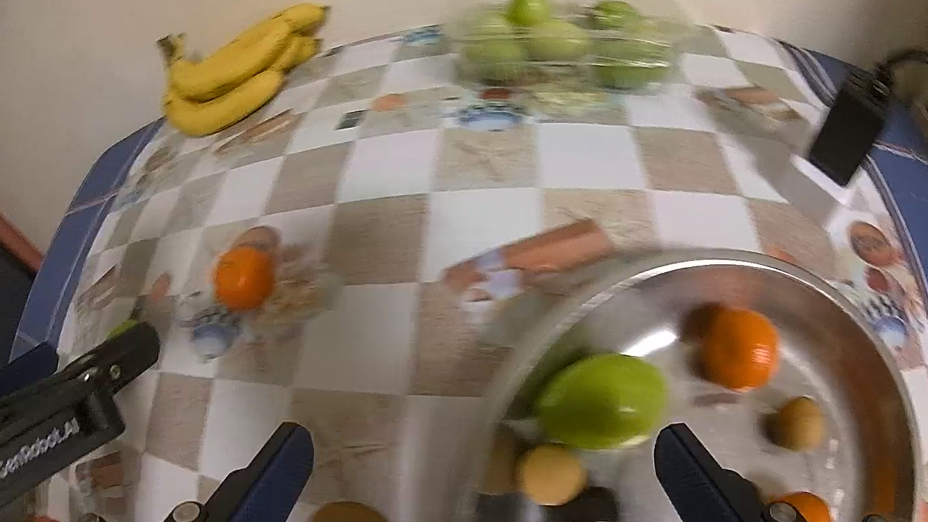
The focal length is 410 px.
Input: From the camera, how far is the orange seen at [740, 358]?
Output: ~0.143 m
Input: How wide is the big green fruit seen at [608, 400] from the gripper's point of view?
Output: ~0.037 m
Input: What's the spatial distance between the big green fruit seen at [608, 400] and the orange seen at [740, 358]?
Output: ~0.062 m
